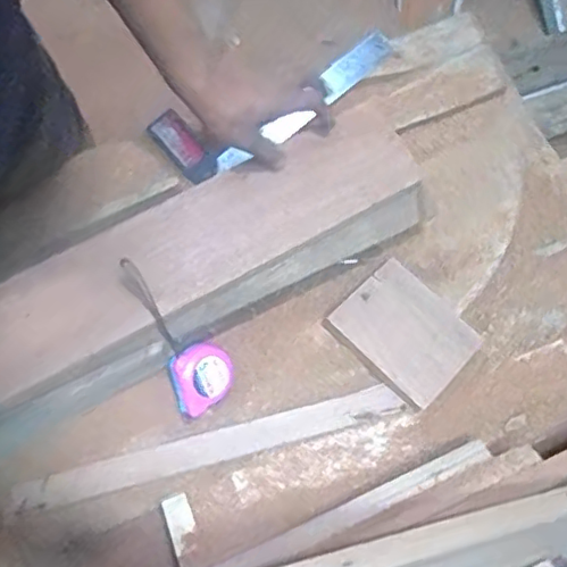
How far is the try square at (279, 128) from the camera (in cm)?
82.6
